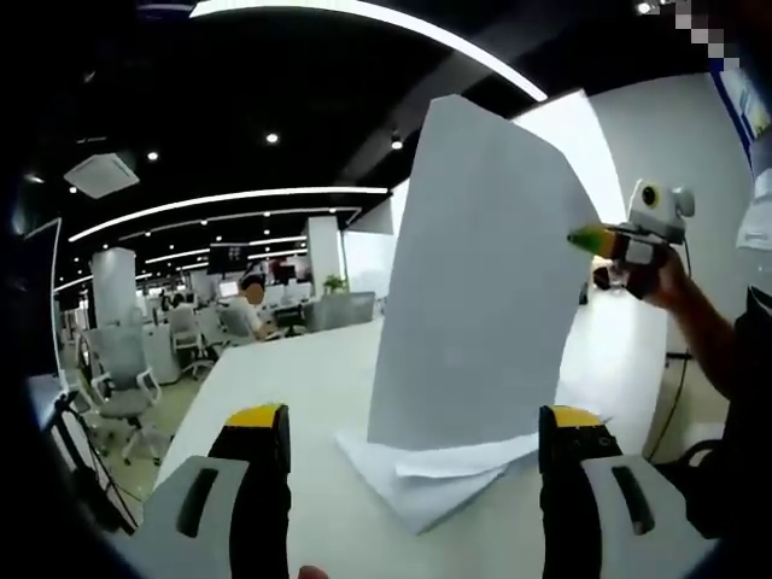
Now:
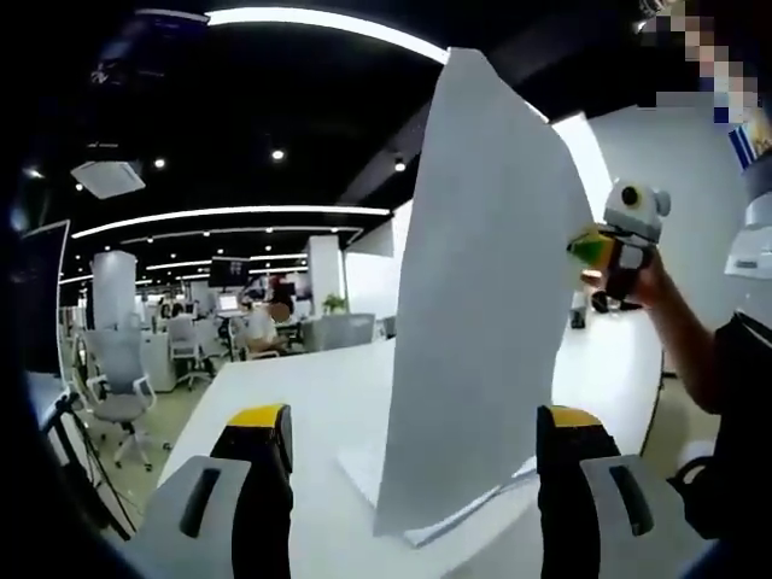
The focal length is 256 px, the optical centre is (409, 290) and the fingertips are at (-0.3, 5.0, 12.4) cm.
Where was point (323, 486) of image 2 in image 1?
[323, 464]
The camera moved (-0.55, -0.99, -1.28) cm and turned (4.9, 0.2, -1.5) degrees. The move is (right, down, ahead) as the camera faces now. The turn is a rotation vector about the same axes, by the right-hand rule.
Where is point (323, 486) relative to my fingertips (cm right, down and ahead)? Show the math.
Same point in image 1: (323, 464)
Lens distortion: too large to triangulate
Depth ≈ 24.4 cm
Right of the camera ≈ -11.2 cm
Down from the camera ≈ 25.5 cm
Offset = (right, down, depth) − fingertips = (-11.2, 25.5, 24.4) − (-0.3, 5.0, 12.4) = (-10.9, 20.5, 12.0) cm
Would the fingertips close on that exact spot? no
